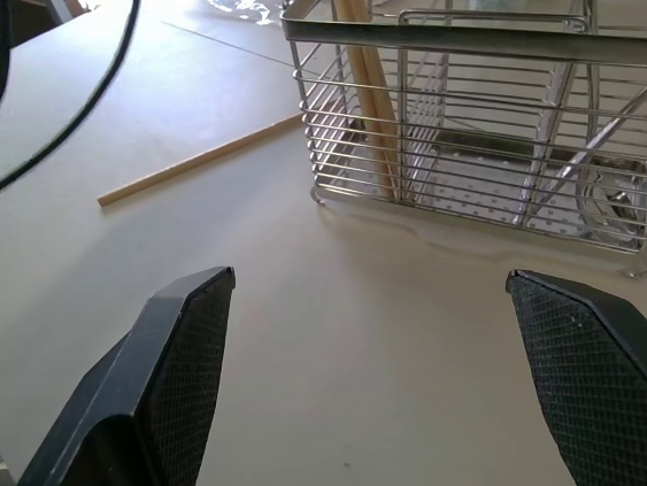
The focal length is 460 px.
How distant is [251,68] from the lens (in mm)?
507

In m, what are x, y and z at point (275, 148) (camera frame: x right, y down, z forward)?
(-0.043, -0.083, 0.402)

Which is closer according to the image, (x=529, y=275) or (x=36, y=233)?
(x=529, y=275)

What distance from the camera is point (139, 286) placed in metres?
0.314

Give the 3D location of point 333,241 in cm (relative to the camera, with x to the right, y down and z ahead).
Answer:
(0.7, -0.1, 32.1)

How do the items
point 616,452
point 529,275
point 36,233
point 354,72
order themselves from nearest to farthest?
point 616,452 → point 529,275 → point 354,72 → point 36,233

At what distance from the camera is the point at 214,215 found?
0.354 meters

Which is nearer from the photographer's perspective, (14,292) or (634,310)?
(634,310)

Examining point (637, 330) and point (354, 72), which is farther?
point (354, 72)

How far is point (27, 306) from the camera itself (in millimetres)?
315

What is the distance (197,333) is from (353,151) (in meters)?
0.330

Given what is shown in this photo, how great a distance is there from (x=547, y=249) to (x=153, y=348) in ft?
0.918

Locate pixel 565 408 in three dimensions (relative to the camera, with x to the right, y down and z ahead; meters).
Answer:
(0.042, 0.028, 0.078)

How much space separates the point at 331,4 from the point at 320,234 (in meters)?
0.149

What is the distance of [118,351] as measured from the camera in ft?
0.209

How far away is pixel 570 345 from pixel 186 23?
659mm

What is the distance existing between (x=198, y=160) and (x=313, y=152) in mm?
120

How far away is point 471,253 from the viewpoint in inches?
11.69

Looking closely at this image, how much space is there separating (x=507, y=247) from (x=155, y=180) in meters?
0.284

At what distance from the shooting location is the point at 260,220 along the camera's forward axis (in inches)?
13.59

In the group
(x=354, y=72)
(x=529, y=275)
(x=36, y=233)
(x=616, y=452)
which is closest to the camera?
(x=616, y=452)

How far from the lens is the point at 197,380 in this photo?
7.3cm

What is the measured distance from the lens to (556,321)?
0.271 feet
